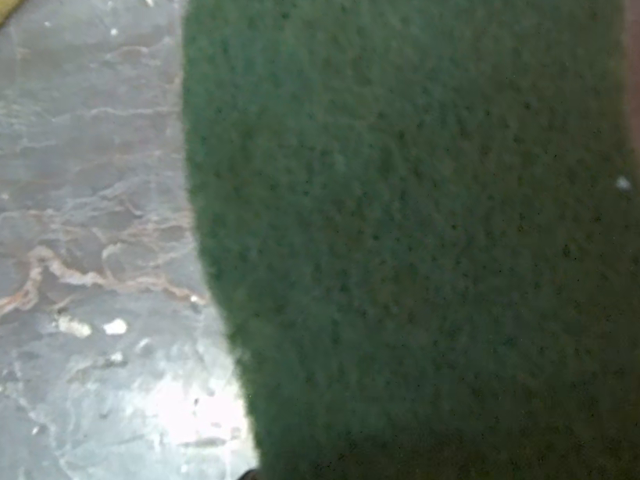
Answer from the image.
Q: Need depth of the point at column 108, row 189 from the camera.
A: 11.4 cm
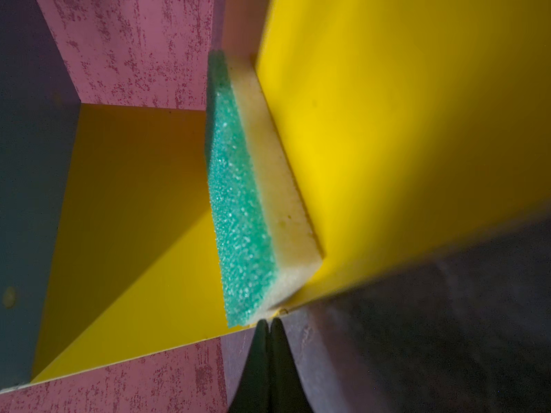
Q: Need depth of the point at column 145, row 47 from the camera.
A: 33.3 cm
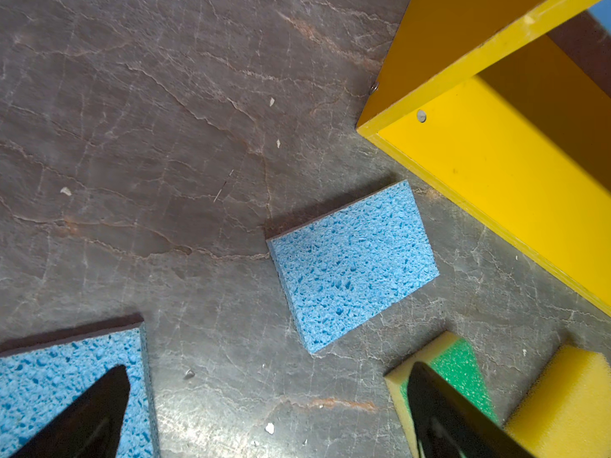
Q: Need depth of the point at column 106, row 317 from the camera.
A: 15.4 cm
